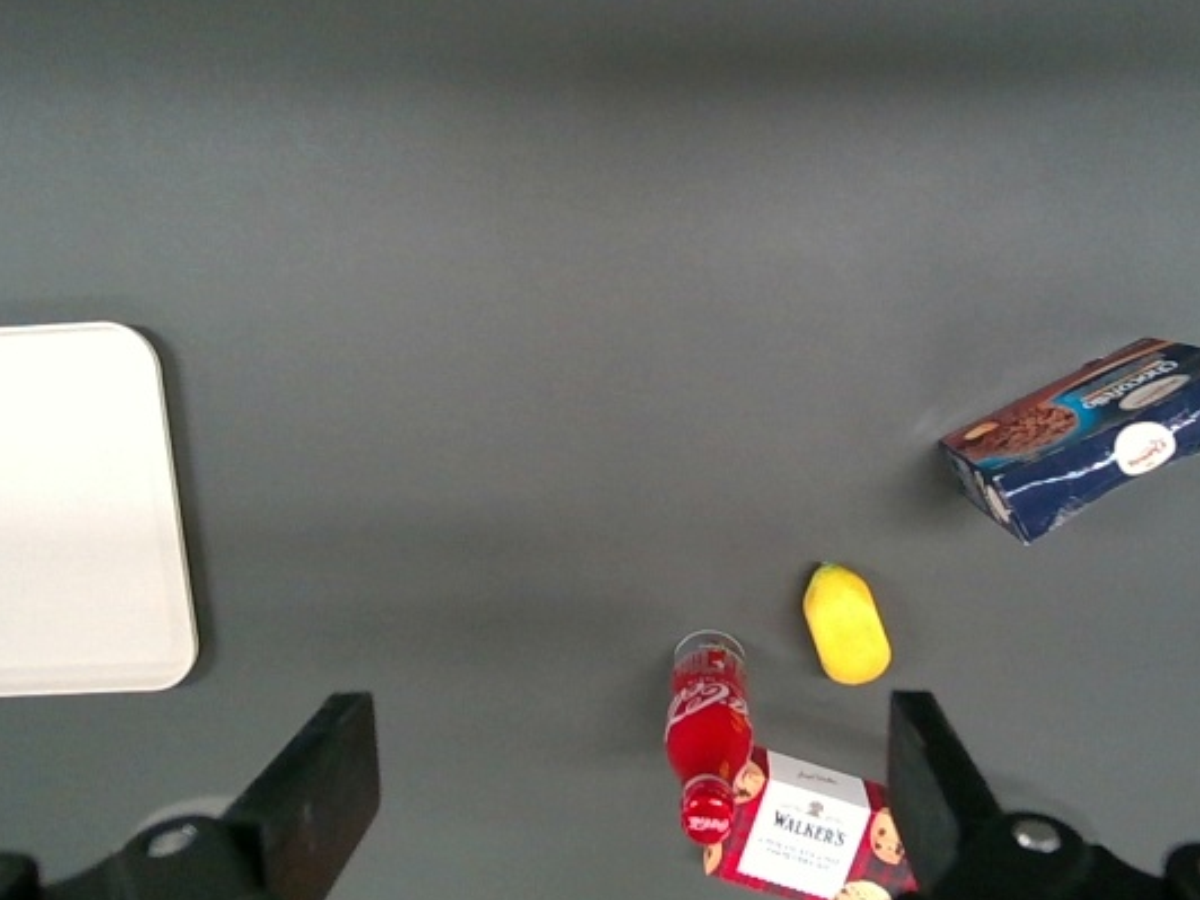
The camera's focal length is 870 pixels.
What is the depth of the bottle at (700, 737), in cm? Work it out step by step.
Physical size ≈ 5.0 cm
Edges: (666, 737), (752, 737)
Size in pixels = 752 − 666 = 86 px
Distance from the camera = focal length × physical size ÷ size in pixels = 870 × 5.0 ÷ 86 = 50.6 cm
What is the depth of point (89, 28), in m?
0.575
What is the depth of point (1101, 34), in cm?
56.3
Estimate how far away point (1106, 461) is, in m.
0.471
